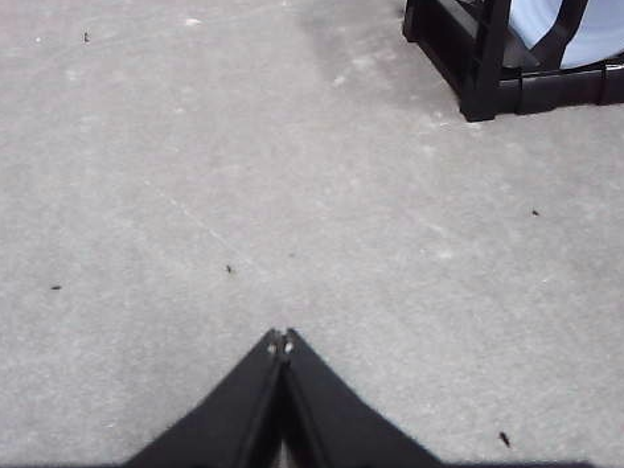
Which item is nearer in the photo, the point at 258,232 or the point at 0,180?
the point at 258,232

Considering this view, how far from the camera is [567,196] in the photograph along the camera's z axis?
0.30m

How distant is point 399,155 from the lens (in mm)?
323

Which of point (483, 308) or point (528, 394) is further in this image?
point (483, 308)

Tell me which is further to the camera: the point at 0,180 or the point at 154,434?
the point at 0,180

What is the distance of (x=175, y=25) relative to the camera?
44.1cm

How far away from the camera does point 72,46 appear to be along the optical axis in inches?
16.27

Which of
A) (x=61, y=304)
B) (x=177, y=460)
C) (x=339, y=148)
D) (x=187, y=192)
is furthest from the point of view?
(x=339, y=148)

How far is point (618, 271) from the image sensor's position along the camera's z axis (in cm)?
26.0

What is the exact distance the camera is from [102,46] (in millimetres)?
414

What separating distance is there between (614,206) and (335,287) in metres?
0.14

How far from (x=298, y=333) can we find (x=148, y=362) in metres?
0.06

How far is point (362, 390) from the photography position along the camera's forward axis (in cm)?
21.6

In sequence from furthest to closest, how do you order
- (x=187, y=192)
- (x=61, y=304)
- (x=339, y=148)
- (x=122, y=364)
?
(x=339, y=148) > (x=187, y=192) > (x=61, y=304) > (x=122, y=364)

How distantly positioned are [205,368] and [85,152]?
0.526 feet

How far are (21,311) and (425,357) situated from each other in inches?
6.34

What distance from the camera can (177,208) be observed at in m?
0.29

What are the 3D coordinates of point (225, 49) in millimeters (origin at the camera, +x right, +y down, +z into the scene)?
(-60, -128, 414)

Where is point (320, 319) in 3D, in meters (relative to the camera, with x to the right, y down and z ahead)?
(0.003, 0.034, 0.239)

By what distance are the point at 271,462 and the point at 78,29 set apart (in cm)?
40.9

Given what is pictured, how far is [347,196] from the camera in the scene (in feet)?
0.97

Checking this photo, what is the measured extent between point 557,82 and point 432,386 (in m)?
0.21

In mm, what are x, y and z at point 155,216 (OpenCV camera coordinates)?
(-75, -9, 283)
